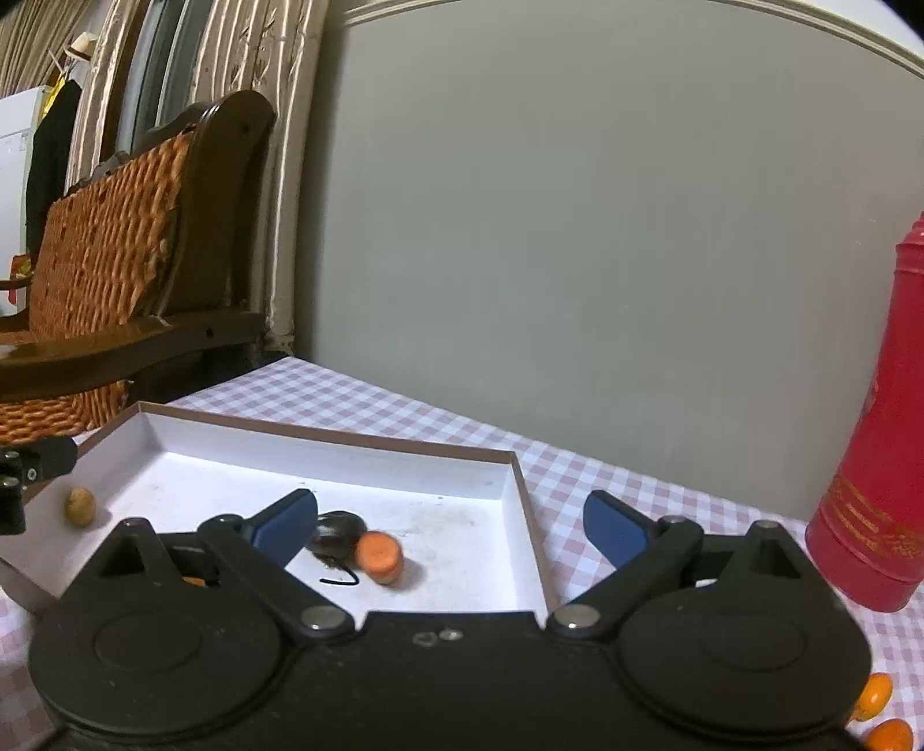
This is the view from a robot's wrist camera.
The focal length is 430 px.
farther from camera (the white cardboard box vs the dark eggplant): the white cardboard box
